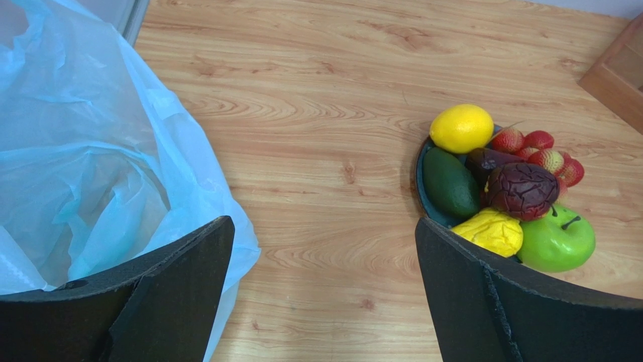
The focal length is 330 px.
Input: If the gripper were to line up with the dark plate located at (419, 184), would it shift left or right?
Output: Right!
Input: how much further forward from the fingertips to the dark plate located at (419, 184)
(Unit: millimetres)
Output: Looks like 194 millimetres.
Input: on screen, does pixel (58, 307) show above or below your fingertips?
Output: Pixel (58, 307) appears below the fingertips in the photo.
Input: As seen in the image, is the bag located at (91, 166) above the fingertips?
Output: Yep.
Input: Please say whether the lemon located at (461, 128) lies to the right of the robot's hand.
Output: yep
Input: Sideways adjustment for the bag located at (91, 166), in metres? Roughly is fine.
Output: Just about 0.26 metres left.
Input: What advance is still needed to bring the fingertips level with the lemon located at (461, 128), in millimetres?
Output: 235 millimetres or so.
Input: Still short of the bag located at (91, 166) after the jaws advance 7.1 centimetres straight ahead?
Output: yep
